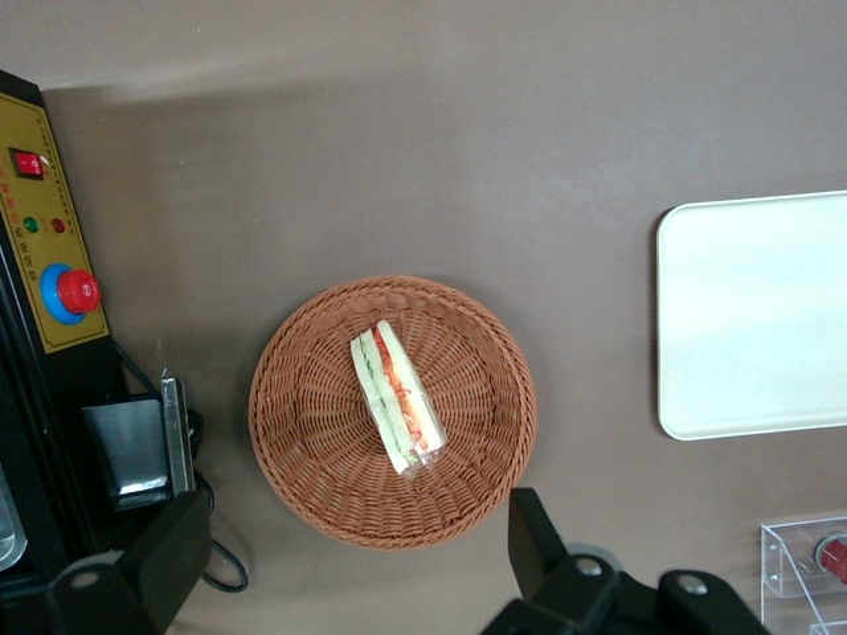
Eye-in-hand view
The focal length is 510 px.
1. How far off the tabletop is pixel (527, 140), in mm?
Its height is 0 millimeters.
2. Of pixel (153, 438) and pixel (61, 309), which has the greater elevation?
It's pixel (61, 309).
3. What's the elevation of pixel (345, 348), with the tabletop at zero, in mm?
It's 16 millimeters up.
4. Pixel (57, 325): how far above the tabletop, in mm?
It's 91 millimeters up.
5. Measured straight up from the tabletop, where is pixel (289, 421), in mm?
It's 20 millimeters up.
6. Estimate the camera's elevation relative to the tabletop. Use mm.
The camera is at 556 millimeters.
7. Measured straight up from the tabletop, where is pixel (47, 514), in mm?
It's 158 millimeters up.
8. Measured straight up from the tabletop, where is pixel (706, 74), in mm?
Its height is 0 millimeters.
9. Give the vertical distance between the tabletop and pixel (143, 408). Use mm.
Its height is 62 millimeters.
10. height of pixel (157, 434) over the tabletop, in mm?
Its height is 61 millimeters.
